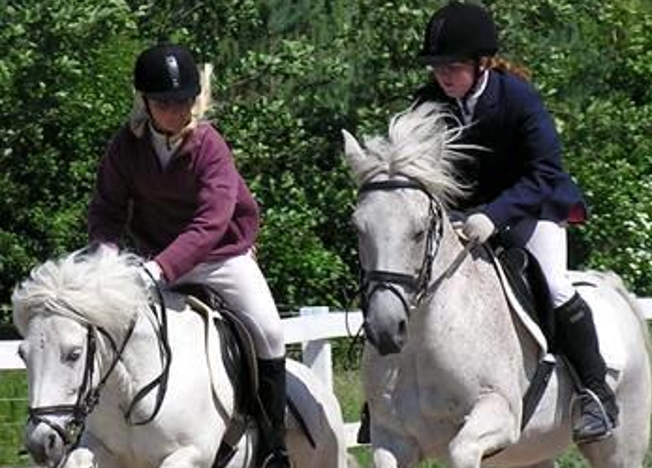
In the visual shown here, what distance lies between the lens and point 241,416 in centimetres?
1368

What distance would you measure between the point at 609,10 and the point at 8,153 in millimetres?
10983

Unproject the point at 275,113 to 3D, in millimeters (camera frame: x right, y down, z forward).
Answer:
(-455, -1079, 33052)

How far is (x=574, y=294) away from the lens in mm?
14339

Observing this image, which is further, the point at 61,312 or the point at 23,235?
the point at 23,235

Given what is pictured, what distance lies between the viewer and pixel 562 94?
37.5 meters

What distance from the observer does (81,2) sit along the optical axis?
3091cm

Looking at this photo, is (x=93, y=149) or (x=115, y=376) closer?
(x=115, y=376)

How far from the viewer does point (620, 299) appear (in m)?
15.8

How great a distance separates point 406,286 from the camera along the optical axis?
12127mm

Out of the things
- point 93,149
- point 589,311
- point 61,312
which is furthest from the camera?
point 93,149

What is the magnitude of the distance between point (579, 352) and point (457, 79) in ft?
4.29

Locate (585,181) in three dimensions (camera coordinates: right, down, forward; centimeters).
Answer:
(250, -51, 3551)

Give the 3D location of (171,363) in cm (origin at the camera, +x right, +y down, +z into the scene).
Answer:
(-55, 47, 1322)

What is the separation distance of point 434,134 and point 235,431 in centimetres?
149

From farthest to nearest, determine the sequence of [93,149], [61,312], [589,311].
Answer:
[93,149], [589,311], [61,312]

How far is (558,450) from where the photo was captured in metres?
14.6

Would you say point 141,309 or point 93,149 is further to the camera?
point 93,149

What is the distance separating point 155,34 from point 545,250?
19487 millimetres

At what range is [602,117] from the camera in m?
35.7

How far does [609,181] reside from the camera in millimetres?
36041

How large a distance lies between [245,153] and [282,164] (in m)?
0.87

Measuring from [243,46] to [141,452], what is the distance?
72.3 feet
